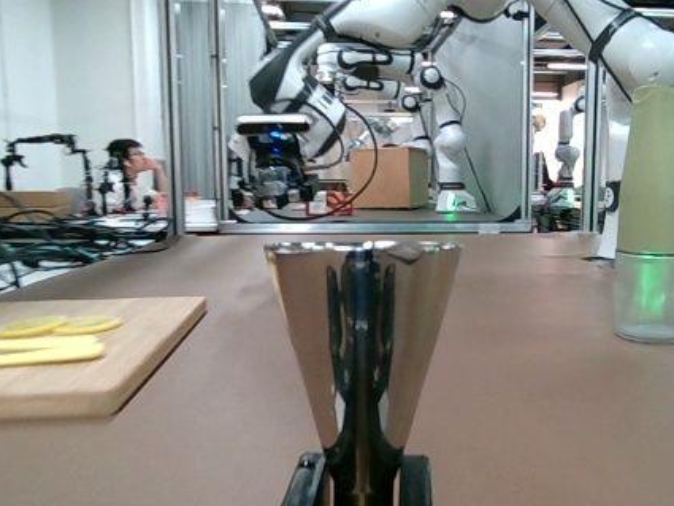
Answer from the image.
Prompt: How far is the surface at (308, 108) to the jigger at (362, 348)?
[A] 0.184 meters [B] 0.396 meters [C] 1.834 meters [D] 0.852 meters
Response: D

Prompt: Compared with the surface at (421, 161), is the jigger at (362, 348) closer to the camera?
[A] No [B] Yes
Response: B

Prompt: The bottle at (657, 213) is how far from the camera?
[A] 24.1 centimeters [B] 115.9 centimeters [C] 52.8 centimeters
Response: C

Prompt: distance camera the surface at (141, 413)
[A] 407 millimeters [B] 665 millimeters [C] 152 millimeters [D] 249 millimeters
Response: A

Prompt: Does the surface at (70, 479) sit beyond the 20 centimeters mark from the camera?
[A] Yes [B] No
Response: A

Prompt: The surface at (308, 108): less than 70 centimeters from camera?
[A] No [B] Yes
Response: A

